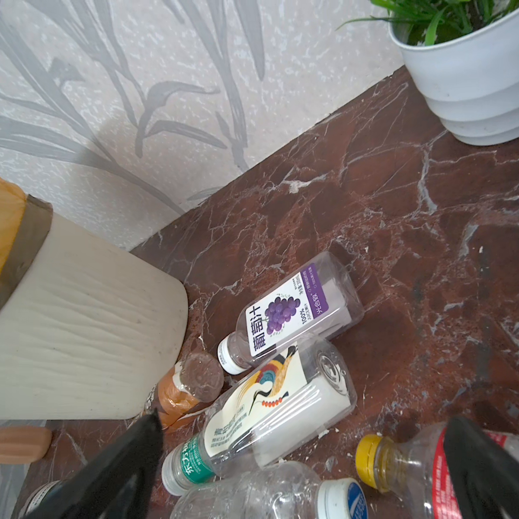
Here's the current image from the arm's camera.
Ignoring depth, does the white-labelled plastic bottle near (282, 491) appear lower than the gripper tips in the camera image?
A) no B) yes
B) yes
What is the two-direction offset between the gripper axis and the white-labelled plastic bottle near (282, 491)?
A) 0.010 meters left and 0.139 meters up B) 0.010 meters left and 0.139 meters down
B) 0.010 meters left and 0.139 meters down
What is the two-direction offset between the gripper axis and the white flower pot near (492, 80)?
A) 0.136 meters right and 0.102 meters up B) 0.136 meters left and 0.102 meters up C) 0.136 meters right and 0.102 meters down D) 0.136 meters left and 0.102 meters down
A) 0.136 meters right and 0.102 meters up
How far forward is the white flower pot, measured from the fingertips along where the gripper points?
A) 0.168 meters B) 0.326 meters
A) 0.168 meters
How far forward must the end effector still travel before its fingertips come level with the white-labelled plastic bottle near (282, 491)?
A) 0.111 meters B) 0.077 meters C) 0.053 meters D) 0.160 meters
C) 0.053 meters
